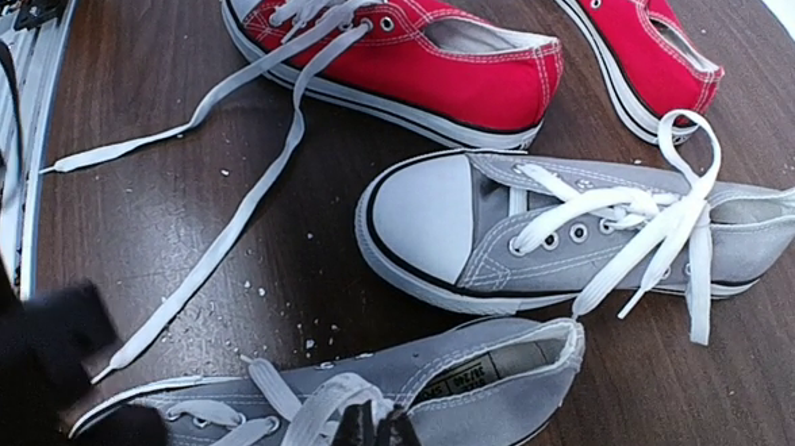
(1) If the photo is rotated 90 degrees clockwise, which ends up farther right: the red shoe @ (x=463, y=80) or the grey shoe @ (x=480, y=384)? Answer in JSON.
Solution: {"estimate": "the red shoe"}
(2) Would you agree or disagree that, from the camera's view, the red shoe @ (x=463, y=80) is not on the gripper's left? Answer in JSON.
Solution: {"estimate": "agree"}
